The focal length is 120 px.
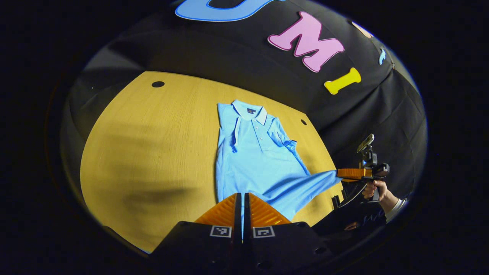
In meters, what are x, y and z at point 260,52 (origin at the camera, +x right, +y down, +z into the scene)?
(0.064, -0.383, 0.353)

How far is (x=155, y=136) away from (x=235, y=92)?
0.424m

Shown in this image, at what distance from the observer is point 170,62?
1.080ft

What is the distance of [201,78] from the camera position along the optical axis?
0.476 metres

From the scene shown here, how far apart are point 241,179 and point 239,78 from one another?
481 millimetres

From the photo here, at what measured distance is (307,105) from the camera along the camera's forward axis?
0.727 m

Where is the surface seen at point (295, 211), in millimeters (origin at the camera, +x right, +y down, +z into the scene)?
(141, 223, 258)

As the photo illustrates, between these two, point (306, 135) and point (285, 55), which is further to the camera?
point (306, 135)

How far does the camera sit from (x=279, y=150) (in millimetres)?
425

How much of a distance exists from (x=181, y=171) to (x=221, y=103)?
0.332 meters

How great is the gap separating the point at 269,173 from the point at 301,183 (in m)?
0.101

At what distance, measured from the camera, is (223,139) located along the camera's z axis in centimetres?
33.4

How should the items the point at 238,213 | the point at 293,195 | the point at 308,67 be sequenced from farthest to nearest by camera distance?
the point at 308,67 > the point at 293,195 > the point at 238,213

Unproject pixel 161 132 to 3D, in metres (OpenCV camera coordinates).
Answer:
(-0.210, -0.021, 0.262)

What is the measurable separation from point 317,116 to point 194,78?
0.890 meters

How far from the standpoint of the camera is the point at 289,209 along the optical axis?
25.5cm

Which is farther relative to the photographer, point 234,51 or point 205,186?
point 234,51

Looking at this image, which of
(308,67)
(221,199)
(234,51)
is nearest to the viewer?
(221,199)

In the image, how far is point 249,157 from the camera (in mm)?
339

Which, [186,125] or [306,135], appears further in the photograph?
[306,135]

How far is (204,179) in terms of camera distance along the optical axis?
0.245m

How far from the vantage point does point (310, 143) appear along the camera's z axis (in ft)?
1.969

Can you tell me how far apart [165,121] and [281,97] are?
1.970ft
